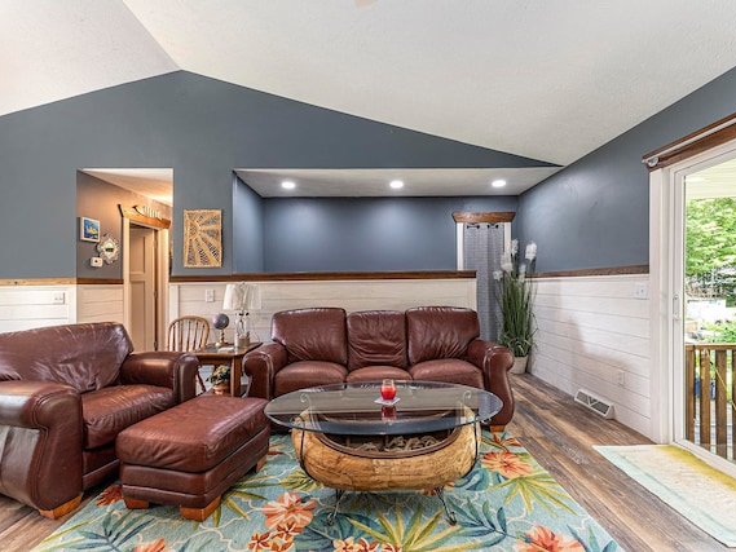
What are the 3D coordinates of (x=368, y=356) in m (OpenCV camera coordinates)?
(0.00, 0.74, 3.40)

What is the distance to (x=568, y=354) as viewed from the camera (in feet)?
12.4

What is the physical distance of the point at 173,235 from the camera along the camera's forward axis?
384 centimetres

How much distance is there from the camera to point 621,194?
3.05 meters

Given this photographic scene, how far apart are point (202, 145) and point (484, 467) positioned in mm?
3825

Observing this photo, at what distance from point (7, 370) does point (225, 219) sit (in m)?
2.11

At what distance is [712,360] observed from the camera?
2.46 m

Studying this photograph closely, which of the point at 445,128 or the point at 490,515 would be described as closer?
the point at 490,515

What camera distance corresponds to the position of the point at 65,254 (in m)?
3.79

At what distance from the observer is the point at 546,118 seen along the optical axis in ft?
10.3

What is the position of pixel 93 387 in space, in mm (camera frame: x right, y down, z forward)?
(-1867, 758, 2545)

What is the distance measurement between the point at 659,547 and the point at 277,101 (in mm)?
4330

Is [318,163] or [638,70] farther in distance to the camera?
[318,163]

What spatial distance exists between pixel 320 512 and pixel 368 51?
3.01m

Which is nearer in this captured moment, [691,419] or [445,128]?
[691,419]

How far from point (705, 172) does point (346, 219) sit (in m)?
3.67

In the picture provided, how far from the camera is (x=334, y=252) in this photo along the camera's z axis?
5.10m

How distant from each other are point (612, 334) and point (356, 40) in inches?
123

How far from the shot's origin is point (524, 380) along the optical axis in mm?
4299

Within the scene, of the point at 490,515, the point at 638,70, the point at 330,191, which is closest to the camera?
the point at 490,515

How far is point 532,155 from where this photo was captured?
150 inches

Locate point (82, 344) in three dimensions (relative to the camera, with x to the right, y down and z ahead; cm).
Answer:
(-198, 48, 260)

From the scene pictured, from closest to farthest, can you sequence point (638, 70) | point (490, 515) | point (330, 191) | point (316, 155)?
point (490, 515) < point (638, 70) < point (316, 155) < point (330, 191)
